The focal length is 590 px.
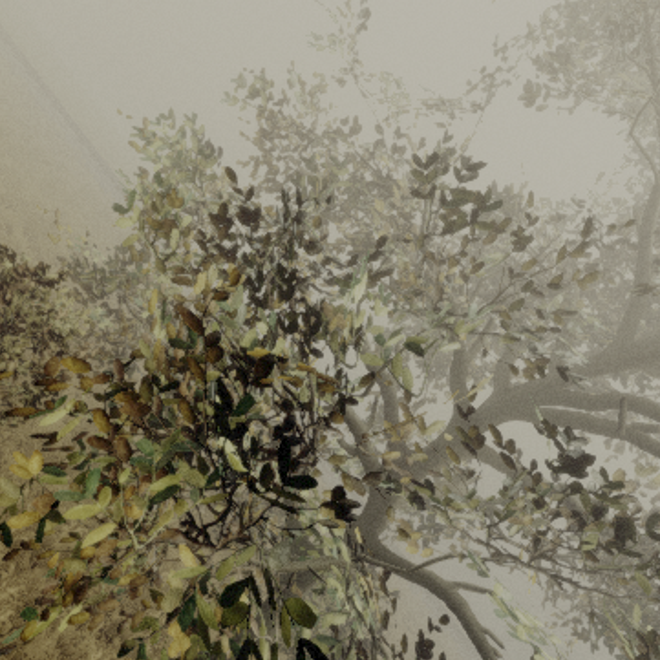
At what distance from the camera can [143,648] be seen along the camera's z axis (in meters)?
4.05

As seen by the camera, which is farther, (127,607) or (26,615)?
(127,607)

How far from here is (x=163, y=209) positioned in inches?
215

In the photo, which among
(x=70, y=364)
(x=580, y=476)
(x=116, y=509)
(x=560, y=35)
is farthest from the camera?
(x=560, y=35)

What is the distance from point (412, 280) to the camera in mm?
6196

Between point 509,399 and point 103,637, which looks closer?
point 103,637

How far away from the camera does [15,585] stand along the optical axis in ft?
22.5

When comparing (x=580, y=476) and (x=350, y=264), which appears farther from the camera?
(x=350, y=264)

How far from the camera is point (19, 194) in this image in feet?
53.5

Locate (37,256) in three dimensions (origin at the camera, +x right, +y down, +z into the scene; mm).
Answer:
(-7617, -1956, 14374)

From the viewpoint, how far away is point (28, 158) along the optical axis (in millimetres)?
19410

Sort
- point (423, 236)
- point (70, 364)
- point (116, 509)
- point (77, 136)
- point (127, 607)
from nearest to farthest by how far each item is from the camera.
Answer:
1. point (70, 364)
2. point (116, 509)
3. point (423, 236)
4. point (127, 607)
5. point (77, 136)

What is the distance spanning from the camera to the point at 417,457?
194 inches

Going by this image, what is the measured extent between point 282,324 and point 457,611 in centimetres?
513

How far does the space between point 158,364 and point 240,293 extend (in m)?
0.75

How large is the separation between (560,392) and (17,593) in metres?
7.64

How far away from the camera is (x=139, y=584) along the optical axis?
3866 mm

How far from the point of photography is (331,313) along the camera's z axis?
4.97 m

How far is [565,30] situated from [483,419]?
7.10 metres

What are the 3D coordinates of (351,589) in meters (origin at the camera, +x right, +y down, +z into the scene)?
(0.17, 2.55, 6.40)
